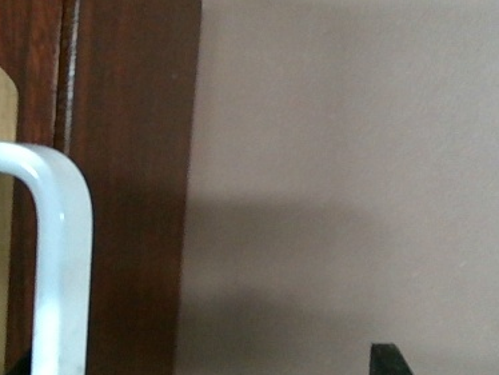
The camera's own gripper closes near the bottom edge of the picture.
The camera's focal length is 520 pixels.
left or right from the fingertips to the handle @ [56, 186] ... left
